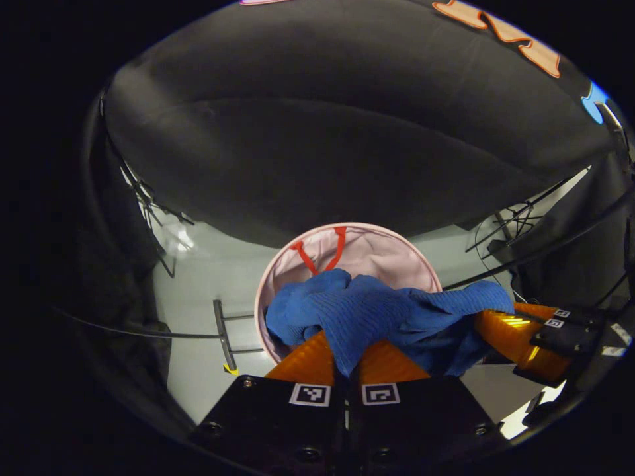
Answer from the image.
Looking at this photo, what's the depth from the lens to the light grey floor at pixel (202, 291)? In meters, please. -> About 0.741 meters.
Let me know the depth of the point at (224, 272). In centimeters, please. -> Approximately 78.6 centimeters.
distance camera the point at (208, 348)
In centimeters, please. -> That's 64.3 centimeters.
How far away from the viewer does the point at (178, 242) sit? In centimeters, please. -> Its depth is about 82.8 centimeters.
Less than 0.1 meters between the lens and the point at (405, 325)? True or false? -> False.
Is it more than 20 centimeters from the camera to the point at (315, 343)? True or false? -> False.
